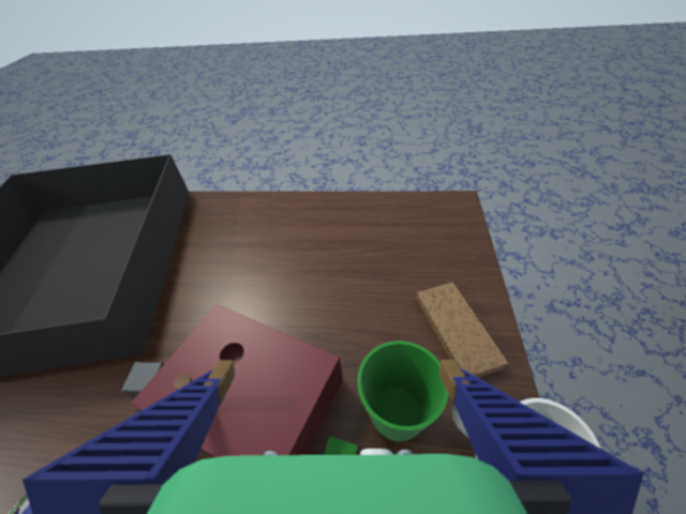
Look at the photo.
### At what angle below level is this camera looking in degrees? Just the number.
48

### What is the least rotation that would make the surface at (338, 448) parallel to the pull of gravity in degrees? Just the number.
90

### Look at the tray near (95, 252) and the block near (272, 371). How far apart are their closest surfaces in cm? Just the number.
8.2

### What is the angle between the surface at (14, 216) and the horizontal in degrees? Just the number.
90

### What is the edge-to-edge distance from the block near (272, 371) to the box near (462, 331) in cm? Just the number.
12.8

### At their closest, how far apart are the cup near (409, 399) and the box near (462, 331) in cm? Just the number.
5.3

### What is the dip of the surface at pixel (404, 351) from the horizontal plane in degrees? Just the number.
81

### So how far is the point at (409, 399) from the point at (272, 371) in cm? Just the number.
15.2

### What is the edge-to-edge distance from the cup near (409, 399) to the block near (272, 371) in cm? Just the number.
3.2

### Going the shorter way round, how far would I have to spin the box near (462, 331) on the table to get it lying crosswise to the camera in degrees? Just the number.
73

